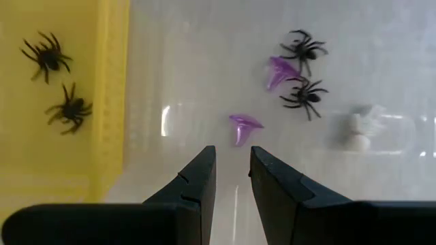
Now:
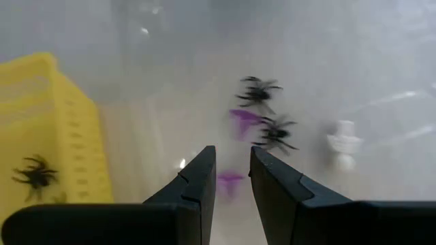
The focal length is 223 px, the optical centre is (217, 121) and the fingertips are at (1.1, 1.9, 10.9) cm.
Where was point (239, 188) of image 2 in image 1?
[254, 136]
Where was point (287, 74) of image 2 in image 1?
[338, 40]
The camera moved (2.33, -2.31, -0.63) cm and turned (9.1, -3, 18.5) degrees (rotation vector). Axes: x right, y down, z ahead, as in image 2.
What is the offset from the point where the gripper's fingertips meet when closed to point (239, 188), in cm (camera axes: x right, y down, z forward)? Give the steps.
Match in image 1: (254, 136)
Lens distortion: small
Without the rotation = (254, 136) rotated by (-9.1, 3, -18.5) degrees = (275, 157)
Parallax in x = 275 - 239 = 36 px
Pixels from centre = 275 - 217 = 58 px
Depth = (focal length × move right - pixels from centre × move ahead) / parallax = (223 × 2.33 - 58 × (-0.63)) / 36 = (519.59 - (-36.54)) / 36 = 556.13 / 36 = 15.4 cm
Right of the camera = (x - centre x) × depth / focal length = (239 - 217) × 15.4 / 223 = 1.5 cm
Down from the camera = (y - centre y) × depth / focal length = (188 - 121) × 15.4 / 223 = 4.6 cm
Offset = (right, down, depth) - fingertips = (1.5, 4.6, 15.4) - (1.1, 1.9, 10.9) = (0.4, 2.7, 4.5) cm
Is that point where the fingertips would close? no
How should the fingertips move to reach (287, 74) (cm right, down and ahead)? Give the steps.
Match in image 1: (338, 40)
Lens distortion: small
Without the rotation = (338, 40) rotated by (-9.1, 3, -18.5) degrees = (320, 42)
Parallax in x = 320 - 287 = 33 px
Pixels from centre = 320 - 217 = 103 px
Depth = (focal length × move right - pixels from centre × move ahead) / parallax = (223 × 2.33 - 103 × (-0.63)) / 33 = (519.59 - (-64.89)) / 33 = 584.48 / 33 = 17.7 cm
Right of the camera ≈ 5.7 cm
Down from the camera ≈ -3.8 cm
Offset = (right, down, depth) - fingertips = (5.7, -3.8, 17.7) - (1.1, 1.9, 10.9) = (4.6, -5.7, 6.8) cm
Is that point where the fingertips would close? no
